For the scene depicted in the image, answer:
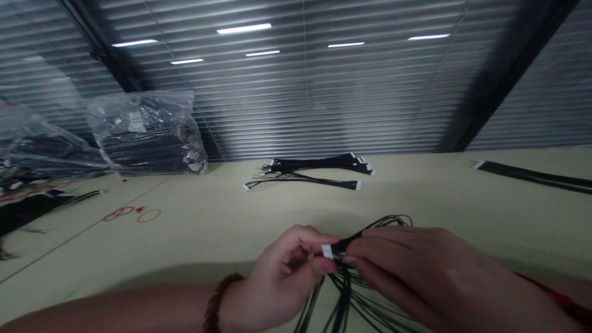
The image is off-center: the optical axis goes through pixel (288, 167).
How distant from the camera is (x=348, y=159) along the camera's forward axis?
0.521 metres

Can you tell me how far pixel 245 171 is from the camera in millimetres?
487

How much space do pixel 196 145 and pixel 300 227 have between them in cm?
48.9

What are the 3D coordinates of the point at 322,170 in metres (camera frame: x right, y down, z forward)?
(0.107, 0.013, 0.460)

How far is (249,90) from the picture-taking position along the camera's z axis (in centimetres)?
49.1

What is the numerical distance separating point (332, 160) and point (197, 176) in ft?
1.523

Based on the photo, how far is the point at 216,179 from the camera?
0.464m

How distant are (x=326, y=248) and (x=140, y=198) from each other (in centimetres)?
51.8

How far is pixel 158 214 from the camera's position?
1.103ft

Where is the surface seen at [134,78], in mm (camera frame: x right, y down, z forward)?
(-457, -353, 436)

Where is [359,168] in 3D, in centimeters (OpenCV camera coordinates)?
(21.9, 0.1, 45.3)

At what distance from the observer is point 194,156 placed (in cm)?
48.2

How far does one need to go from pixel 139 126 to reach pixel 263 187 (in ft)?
1.511

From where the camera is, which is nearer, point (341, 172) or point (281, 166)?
point (341, 172)

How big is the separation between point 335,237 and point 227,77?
0.611 meters

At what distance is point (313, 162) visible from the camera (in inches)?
20.39

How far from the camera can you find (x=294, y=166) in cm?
50.2

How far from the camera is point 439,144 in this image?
544 mm

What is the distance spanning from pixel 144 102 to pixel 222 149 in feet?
0.921
